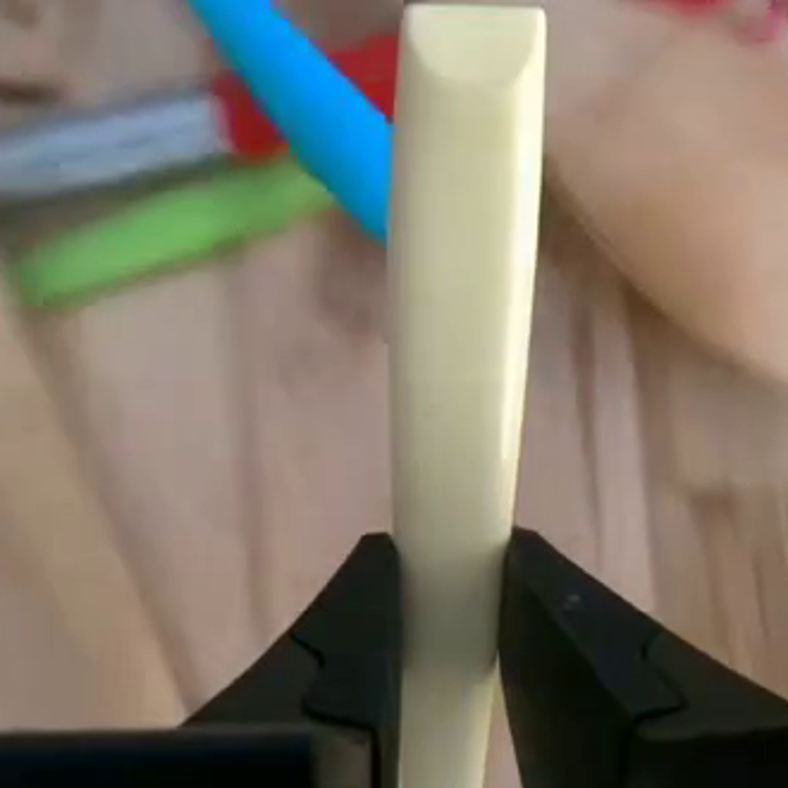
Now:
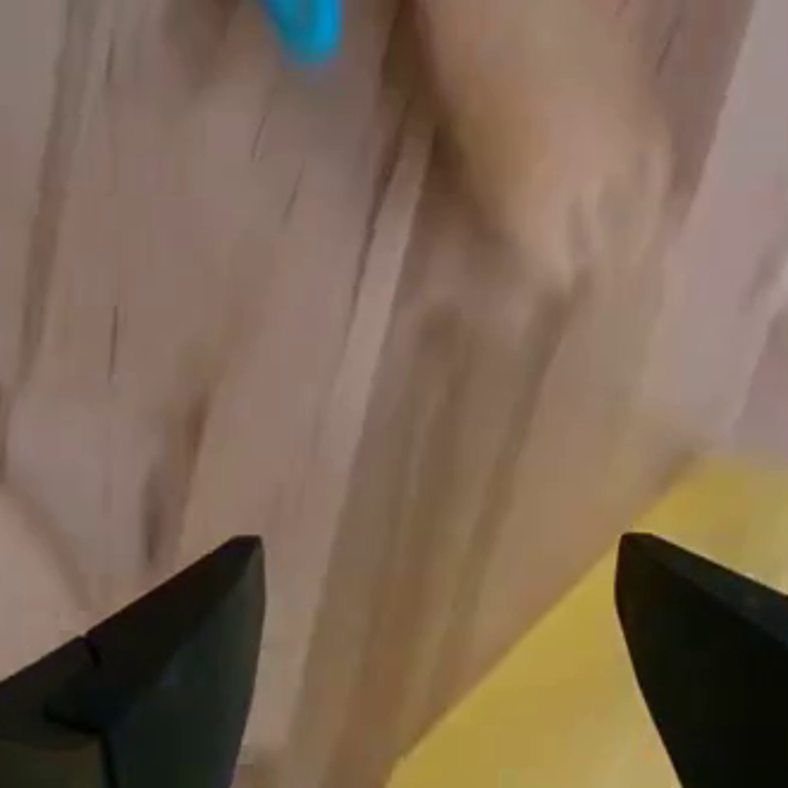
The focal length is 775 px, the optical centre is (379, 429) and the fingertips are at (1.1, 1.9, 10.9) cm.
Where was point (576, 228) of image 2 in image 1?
out of view
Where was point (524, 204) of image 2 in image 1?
[750, 326]
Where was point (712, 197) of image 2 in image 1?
out of view
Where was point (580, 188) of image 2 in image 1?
out of view
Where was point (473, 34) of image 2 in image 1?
[613, 166]
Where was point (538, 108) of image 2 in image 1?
[727, 218]
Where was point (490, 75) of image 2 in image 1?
[657, 200]
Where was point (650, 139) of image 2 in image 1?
out of view
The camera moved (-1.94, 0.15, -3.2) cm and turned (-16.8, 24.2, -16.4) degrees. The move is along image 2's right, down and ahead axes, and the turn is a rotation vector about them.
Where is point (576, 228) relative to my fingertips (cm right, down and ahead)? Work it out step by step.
In image 1: out of view, so can't triangulate
Estimated depth ≈ 20.7 cm
Right of the camera = (x - centre x) × depth / focal length = (576 - 379) × 20.7 / 775 = 5.3 cm
Down from the camera = (y - centre y) × depth / focal length = (228 - 429) × 20.7 / 775 = -5.4 cm
From the fingertips = (right, down, depth) - fingertips = (5.3, -5.4, 20.7) - (1.1, 1.9, 10.9) = (4.2, -7.3, 9.8) cm
If I closed now, would that point be between the fingertips? no
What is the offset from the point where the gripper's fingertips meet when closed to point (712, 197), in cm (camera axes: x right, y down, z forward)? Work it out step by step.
In image 1: out of view, so can't triangulate
Estimated depth ≈ 24.9 cm
Right of the camera = (x - centre x) × depth / focal length = (712 - 379) × 24.9 / 775 = 10.7 cm
Down from the camera = (y - centre y) × depth / focal length = (197 - 429) × 24.9 / 775 = -7.5 cm
From the fingertips = (right, down, depth) - fingertips = (10.7, -7.5, 24.9) - (1.1, 1.9, 10.9) = (9.6, -9.4, 14.0) cm
If I closed now, would that point be between the fingertips? no
